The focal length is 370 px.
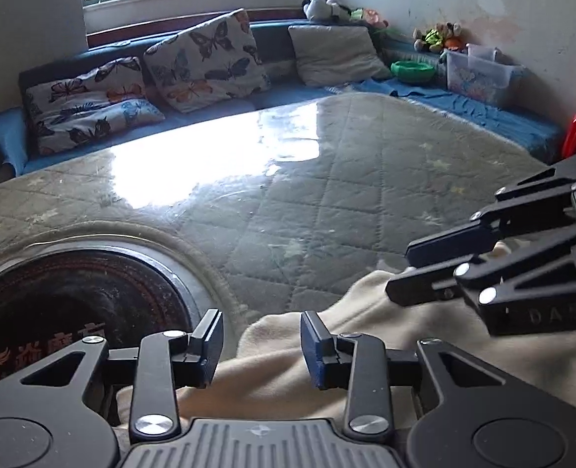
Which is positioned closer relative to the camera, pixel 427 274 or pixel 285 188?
pixel 427 274

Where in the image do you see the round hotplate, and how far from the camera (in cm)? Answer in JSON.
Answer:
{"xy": [52, 312], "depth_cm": 22.8}

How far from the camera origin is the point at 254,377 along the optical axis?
0.501ft

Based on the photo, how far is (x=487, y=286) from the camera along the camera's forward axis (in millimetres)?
140

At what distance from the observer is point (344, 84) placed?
1.958m

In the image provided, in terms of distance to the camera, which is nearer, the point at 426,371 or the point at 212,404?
the point at 426,371

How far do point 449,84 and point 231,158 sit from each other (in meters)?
1.903

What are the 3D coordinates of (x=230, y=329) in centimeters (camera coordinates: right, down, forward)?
(-3.5, 5.8, 21.9)

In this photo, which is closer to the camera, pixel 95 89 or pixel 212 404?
pixel 212 404

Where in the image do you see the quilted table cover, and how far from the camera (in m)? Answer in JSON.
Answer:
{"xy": [310, 203], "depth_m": 0.337}

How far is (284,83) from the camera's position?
201.2 centimetres

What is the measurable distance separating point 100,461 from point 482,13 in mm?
2426

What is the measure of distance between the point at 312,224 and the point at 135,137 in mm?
1312

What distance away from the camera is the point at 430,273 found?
0.174 metres

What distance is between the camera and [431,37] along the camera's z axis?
1962mm

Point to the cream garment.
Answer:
[409,342]

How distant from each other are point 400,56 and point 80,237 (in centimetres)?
239.4

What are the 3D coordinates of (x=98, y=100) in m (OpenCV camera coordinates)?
(-0.865, -0.617, 1.469)

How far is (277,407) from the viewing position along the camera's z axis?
145 millimetres

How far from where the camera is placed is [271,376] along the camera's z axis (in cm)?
15.4
